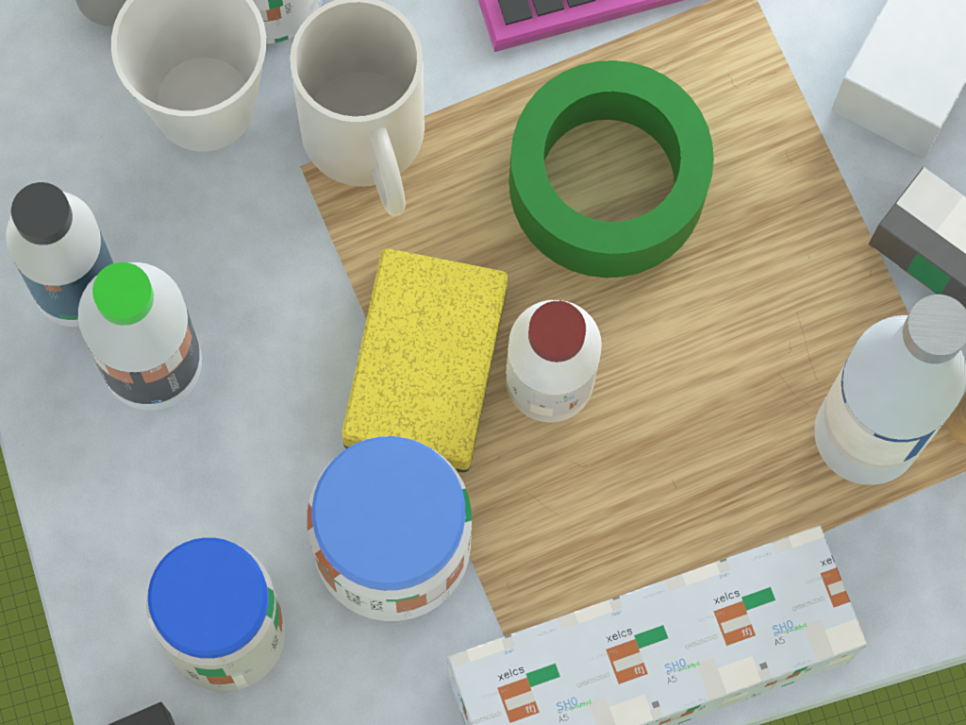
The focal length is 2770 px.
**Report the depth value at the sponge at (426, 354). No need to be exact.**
around 1.5 metres

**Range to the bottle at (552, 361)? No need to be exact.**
around 1.4 metres

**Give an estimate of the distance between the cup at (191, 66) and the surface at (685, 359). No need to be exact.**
around 0.3 metres

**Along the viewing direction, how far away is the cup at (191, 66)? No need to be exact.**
around 1.6 metres

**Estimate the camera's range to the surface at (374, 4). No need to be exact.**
around 1.5 metres

